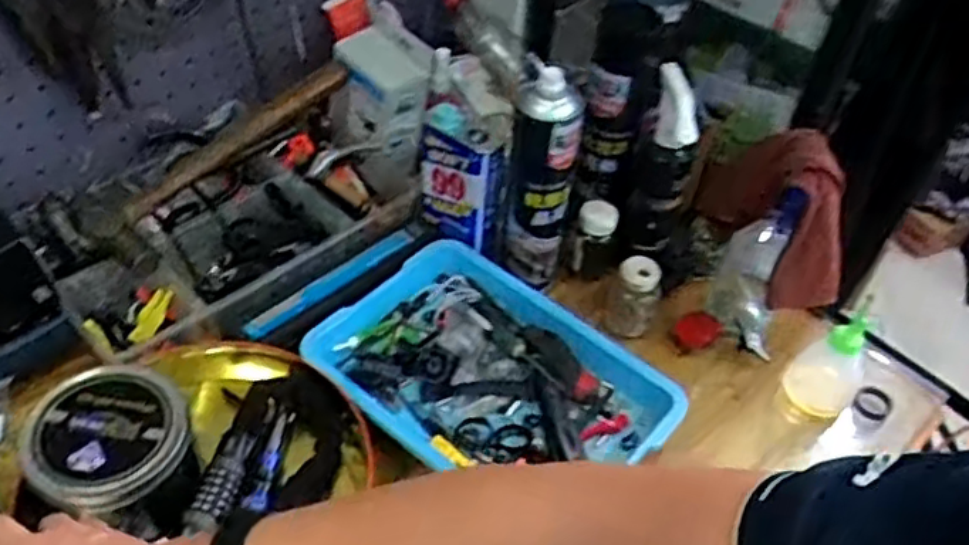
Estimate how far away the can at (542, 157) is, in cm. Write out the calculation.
Endpoints: (556, 65), (525, 281)
Actual size ~ 21.6 cm
Size in the image = sqrt((556 - 525)**2 + (281 - 65)**2) = 218 px
Focal length ~ 830 px
Depth = focal length * actual size / size in the image = 830 * 21.6 / 218 = 82.2 cm
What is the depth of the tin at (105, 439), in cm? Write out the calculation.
Endpoints: (19, 440), (191, 439)
Actual size ~ 13.6 cm
Size in the image = sqrt((191 - 19)**2 + (440 - 439)**2) = 172 px
Depth = focal length * actual size / size in the image = 830 * 13.6 / 172 = 65.6 cm
